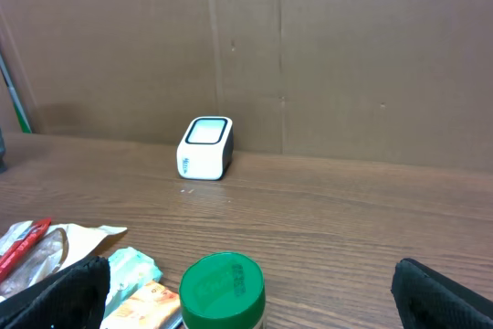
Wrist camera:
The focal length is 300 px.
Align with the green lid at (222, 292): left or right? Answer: left
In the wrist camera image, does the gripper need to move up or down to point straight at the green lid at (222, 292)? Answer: down
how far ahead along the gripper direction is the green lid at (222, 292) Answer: approximately 8.8 centimetres
